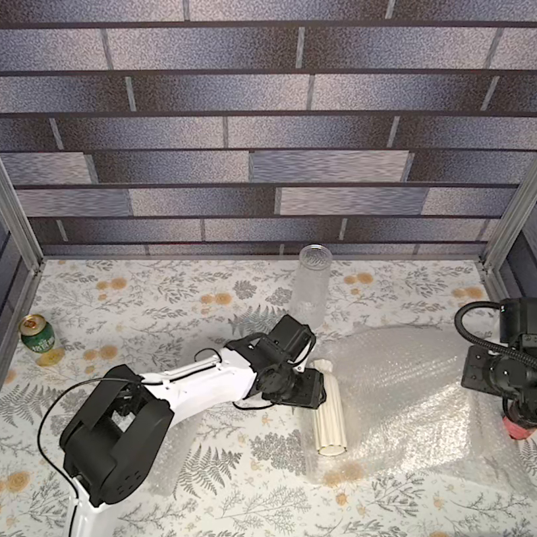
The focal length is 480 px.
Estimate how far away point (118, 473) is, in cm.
50.1
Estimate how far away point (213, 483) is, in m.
0.874
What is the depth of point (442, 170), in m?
1.088
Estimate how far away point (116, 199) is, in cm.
113.7
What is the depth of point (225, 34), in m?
0.861
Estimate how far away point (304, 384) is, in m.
0.827
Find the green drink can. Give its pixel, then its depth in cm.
(37, 334), 95.3 cm
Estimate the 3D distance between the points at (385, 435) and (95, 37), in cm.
89.2
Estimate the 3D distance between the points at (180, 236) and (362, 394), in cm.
59.9
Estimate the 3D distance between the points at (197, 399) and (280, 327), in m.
0.214
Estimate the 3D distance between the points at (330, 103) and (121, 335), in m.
0.671
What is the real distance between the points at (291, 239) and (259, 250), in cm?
9.1
